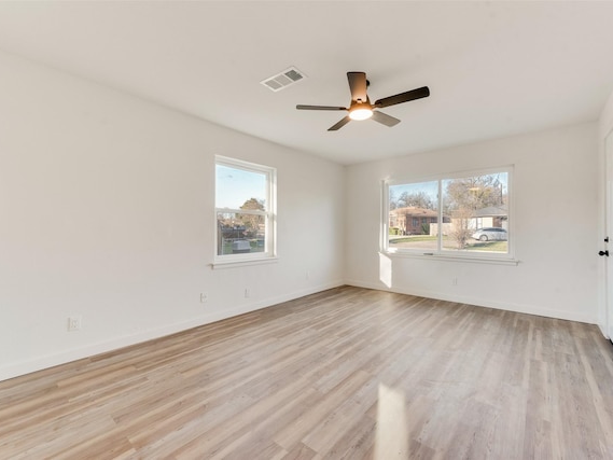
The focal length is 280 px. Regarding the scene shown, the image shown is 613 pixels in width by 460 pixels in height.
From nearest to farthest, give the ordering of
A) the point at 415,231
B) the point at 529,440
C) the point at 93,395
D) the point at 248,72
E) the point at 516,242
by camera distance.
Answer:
the point at 529,440
the point at 93,395
the point at 248,72
the point at 516,242
the point at 415,231

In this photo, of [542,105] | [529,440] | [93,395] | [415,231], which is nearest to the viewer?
[529,440]

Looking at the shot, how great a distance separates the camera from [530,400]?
6.37ft

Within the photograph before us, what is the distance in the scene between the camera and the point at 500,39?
1.99 metres

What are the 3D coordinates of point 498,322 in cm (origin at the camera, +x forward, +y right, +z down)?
(353, 248, 119)

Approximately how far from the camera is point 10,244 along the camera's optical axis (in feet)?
7.94

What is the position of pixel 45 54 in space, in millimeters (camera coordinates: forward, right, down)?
(2413, -2110, -1429)

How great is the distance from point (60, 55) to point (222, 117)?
150 centimetres

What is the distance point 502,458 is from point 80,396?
2766 millimetres

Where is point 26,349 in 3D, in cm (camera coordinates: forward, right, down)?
(247, -232, 99)

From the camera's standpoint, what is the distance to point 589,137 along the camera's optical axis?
11.3ft

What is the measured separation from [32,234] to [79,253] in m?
0.35

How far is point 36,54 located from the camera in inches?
95.3

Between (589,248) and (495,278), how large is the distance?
45.8 inches

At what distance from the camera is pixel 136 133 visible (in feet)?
10.2

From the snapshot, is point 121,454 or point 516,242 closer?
point 121,454

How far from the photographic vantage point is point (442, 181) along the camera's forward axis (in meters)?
4.75

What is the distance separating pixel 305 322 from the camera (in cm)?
367

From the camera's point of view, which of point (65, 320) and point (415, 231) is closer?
point (65, 320)

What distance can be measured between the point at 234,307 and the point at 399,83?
3380mm

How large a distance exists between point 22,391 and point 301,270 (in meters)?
3.54

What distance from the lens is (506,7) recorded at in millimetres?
1709

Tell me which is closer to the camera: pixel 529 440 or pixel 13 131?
pixel 529 440
